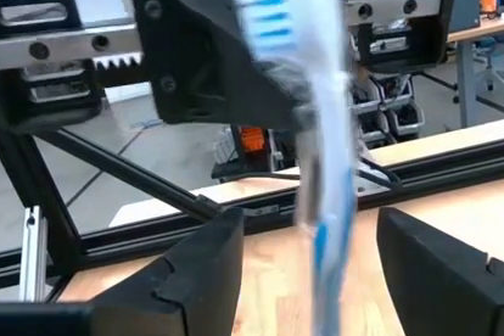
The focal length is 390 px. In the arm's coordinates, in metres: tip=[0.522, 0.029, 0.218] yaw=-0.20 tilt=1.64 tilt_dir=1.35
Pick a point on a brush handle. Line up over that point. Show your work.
Brush handle: pixel (325, 195)
Where the gripper would land: (310, 221)
Error right in the image ≈ 0.005 m
Error up in the image ≈ -0.023 m (measured in the arm's xy plane; from this camera angle, the point appears above the landing spot)
Image right, in the arm's axes = (cos(yaw), sin(yaw)) = (cos(-0.20), sin(-0.20)) = (0.980, -0.199)
Image up, in the arm's axes = (-sin(yaw), cos(yaw)) = (0.199, 0.980)
Move = error right * image right + error up * image up = 0.005 * (0.980, -0.199) + (-0.023) * (0.199, 0.980) = (0.000, -0.024) m
Goal = tip + move = (0.522, 0.029) + (0.000, -0.024) = (0.522, 0.005) m
Distance to move = sqrt(0.000^2 + (-0.024)^2) = 0.024 m
Lined up before moving (within 0.02 m)? 0.024 >= 0.02, so no
